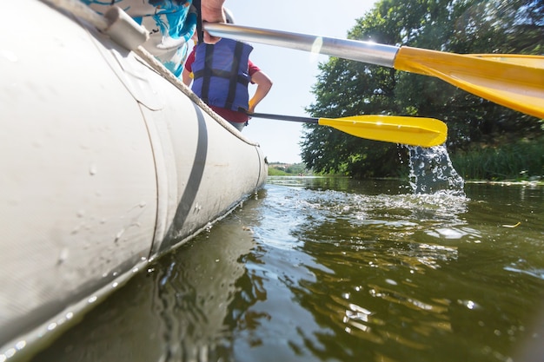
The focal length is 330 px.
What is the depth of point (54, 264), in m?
0.447
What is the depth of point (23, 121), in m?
0.430
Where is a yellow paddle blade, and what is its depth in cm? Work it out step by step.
Pixel: (392, 128)
Endpoints: (318, 121), (447, 134)
Size in pixels = sqrt((447 - 318)**2 + (134 - 121)**2) = 130 px
Actual size ~ 48.2 cm
Depth = focal length * actual size / size in pixels = 330 * 48.2 / 130 = 122.4 cm
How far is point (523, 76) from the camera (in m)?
0.864
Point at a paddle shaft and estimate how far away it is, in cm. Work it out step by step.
Pixel: (309, 43)
Endpoints: (203, 26), (394, 55)
Size in pixels = sqrt((394 - 203)**2 + (55 - 26)**2) = 193 px
Actual size ~ 59.1 cm
Depth = focal length * actual size / size in pixels = 330 * 59.1 / 193 = 101.1 cm
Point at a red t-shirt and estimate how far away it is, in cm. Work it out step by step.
Pixel: (219, 109)
Endpoints: (193, 48), (246, 121)
Size in pixels = sqrt((246 - 193)**2 + (121 - 48)**2) = 90 px
Actual size ~ 41.4 cm
Depth = focal length * actual size / size in pixels = 330 * 41.4 / 90 = 151.8 cm
